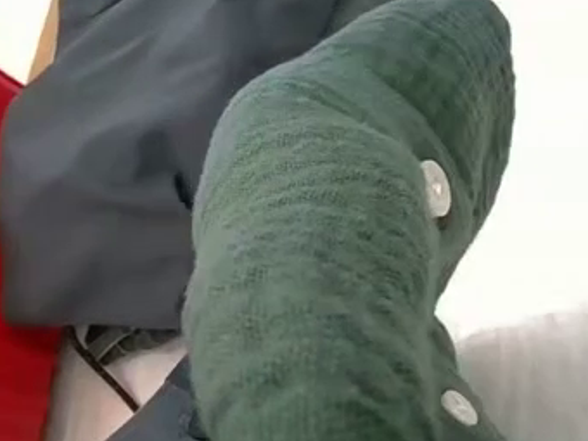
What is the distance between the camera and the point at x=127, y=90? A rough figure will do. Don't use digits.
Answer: thirty centimetres
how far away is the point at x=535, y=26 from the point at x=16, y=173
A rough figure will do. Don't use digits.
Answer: thirty centimetres
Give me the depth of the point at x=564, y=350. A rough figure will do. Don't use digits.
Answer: twenty-three centimetres
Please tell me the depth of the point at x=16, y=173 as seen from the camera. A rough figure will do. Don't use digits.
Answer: thirty-two centimetres
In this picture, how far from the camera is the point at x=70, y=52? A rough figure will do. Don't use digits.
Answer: thirty-five centimetres
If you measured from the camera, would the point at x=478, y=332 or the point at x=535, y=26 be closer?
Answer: the point at x=478, y=332
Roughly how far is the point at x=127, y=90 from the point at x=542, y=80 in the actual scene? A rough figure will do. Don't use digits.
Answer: twenty-one centimetres
